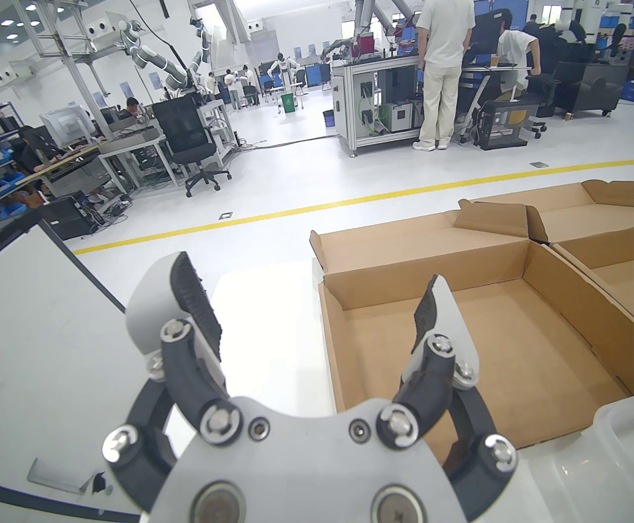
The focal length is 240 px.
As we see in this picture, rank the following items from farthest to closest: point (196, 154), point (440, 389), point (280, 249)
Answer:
point (196, 154) → point (280, 249) → point (440, 389)

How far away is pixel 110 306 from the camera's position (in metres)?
0.538

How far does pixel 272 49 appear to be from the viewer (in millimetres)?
5315

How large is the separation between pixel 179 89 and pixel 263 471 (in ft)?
14.073

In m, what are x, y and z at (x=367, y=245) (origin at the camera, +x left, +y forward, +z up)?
(-0.115, 0.455, 0.038)

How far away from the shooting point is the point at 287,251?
1.713 metres

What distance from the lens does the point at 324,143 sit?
3558 millimetres

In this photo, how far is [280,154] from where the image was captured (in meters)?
3.533

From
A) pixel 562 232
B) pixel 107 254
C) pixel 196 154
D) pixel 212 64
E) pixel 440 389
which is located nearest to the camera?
pixel 440 389

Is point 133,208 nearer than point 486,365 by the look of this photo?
No

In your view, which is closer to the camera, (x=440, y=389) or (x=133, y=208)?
(x=440, y=389)

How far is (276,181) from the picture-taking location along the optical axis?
108.93 inches

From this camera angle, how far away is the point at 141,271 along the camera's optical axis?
1878 mm

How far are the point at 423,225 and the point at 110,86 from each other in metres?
5.577

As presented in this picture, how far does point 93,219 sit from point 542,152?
5.095 meters

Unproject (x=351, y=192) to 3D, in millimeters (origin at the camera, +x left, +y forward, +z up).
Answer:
(-410, 2224, 686)

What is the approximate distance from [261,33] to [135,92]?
10.648 ft

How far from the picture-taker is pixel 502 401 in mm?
239

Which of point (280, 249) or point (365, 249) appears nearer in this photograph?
point (365, 249)

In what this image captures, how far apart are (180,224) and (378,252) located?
250.1cm

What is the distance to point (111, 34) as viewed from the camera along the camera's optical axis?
2.876m

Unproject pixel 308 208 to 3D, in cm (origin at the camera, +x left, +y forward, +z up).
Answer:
(-0.8, 211.9, 50.5)

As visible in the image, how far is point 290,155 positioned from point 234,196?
1.246 m
